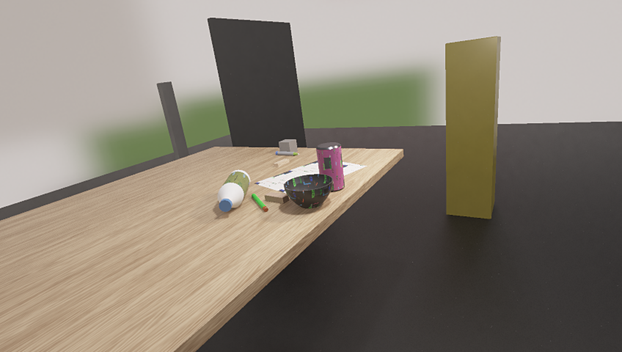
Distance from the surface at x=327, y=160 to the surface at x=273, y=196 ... 0.168 m
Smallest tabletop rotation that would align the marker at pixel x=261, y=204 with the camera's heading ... 21 deg
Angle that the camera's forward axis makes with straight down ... 72 deg
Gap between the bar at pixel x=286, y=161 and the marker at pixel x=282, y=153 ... 0.077 m
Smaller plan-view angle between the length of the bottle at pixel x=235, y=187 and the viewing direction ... 1 deg
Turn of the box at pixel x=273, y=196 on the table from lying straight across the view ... 35 deg
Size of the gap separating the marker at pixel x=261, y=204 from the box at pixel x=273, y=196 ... 0.013 m
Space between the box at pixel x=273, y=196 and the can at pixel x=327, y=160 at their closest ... 0.097 m
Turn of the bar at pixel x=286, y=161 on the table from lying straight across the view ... 54 deg
